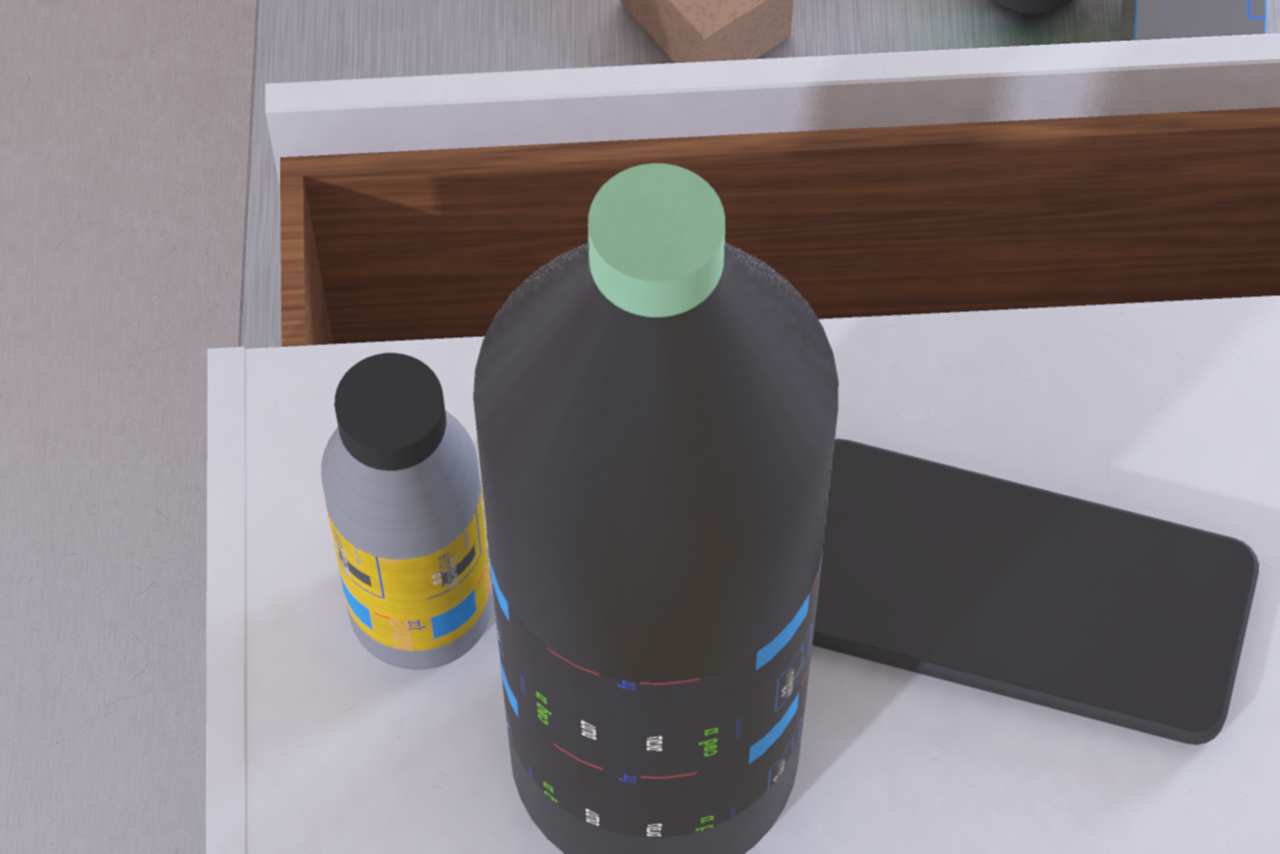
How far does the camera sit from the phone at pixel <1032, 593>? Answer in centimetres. 100.1
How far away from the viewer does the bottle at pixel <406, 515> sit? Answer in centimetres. 90.9
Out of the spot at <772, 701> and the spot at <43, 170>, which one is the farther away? spot at <43, 170>
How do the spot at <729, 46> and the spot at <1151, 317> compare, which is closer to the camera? spot at <1151, 317>
